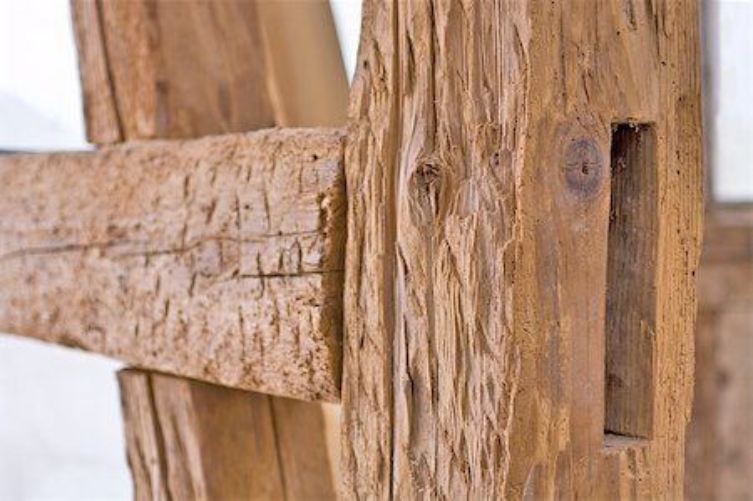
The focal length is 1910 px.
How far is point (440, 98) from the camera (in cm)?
100.0
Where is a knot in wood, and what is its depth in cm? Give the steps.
Pixel: (583, 166)
Opposite edges: (581, 138), (586, 196)
Size in pixels = sqrt((586 - 581)^2 + (196 - 138)^2) = 58 px
True size: about 3.0 cm
Depth = focal length * true size / size in pixels = 1910 * 3.0 / 58 = 98.8 cm
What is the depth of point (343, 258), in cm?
109.5
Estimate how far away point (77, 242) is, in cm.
130.0
